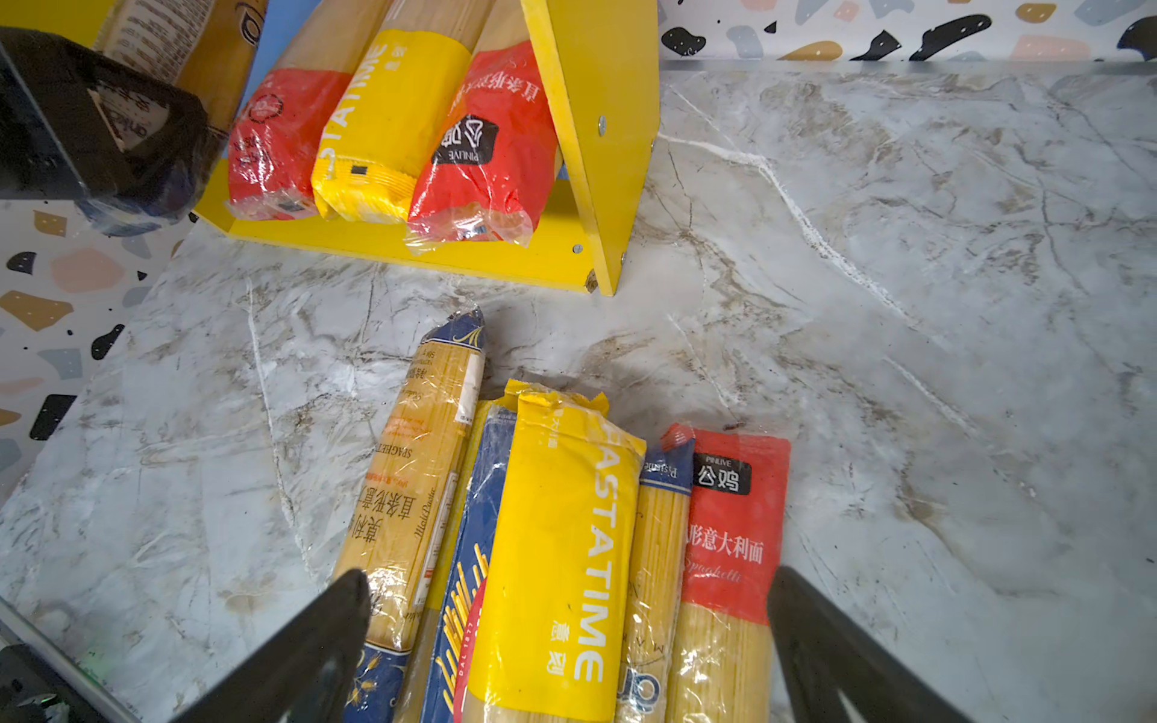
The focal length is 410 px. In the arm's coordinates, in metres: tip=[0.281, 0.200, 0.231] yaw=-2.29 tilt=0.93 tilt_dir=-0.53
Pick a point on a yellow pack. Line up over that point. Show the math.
Yellow pack: pixel (550, 550)
Where the gripper would land: (634, 569)
Error right in the picture: about -0.043 m
Error up in the picture: about 0.009 m
Picture right, in the arm's axes = (cos(yaw), sin(yaw)) = (cos(-2.29), sin(-2.29)) = (-0.659, -0.752)
Picture up, in the arm's axes = (-sin(yaw), cos(yaw)) = (0.752, -0.659)
Move = error right * picture right + error up * picture up = -0.043 * (-0.659, -0.752) + 0.009 * (0.752, -0.659) = (0.035, 0.026) m
Goal = tip + move = (0.281, 0.200) + (0.035, 0.026) = (0.316, 0.226) m
Length of the move = sqrt(0.035^2 + 0.026^2) = 0.044 m
Lined up already (within 0.02 m)? 0.044 >= 0.02, so no
